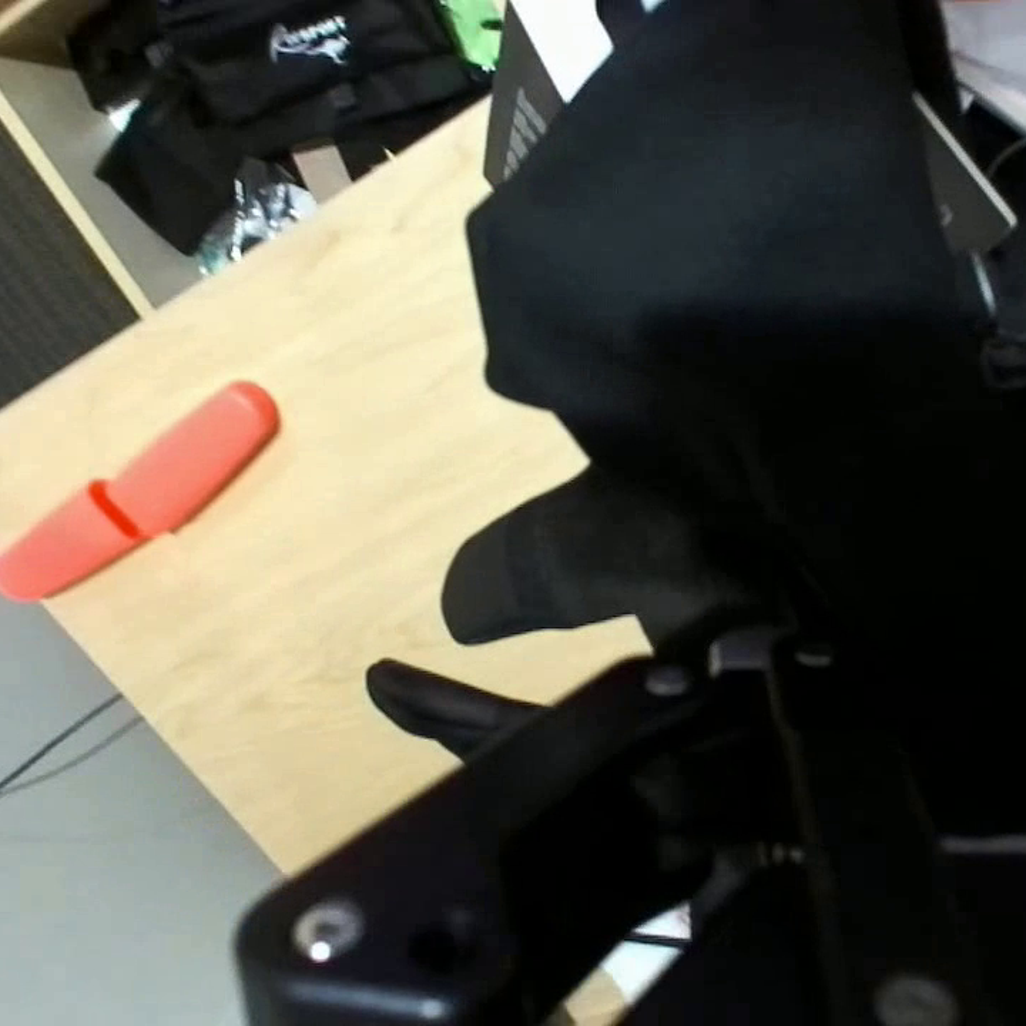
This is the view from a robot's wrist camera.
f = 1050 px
Query: Before I do anything, I need to know how wide the red case is. [centimetres]
Result: ~4.3 cm
Query: From the camera, how far is the red case? [centimetres]
Result: ~57.7 cm
